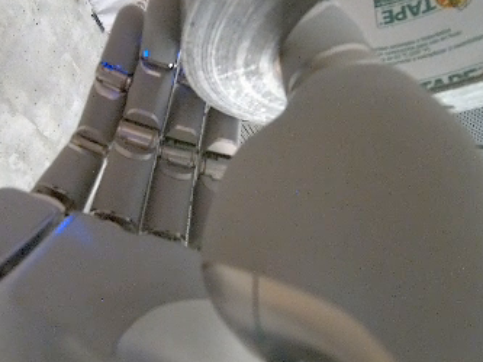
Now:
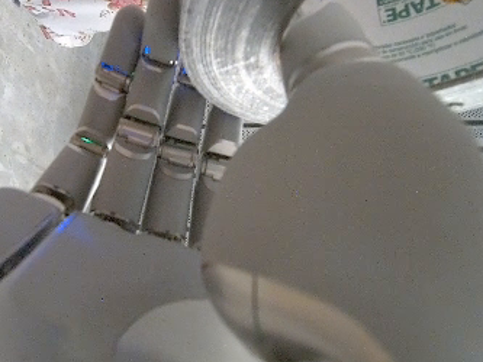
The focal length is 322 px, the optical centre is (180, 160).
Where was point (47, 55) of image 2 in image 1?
hidden
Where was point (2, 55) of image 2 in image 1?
[76, 72]
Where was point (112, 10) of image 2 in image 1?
hidden
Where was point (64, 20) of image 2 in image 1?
hidden
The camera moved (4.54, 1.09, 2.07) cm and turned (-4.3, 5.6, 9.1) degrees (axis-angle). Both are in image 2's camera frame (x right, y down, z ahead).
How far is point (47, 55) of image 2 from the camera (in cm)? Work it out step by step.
In image 1: hidden, so can't triangulate
Depth ≈ 100.7 cm
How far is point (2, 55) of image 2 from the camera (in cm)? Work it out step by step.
In image 1: (76, 72)
Lens distortion: small, but non-square pixels can throw off triangulation
Depth ≈ 81.6 cm
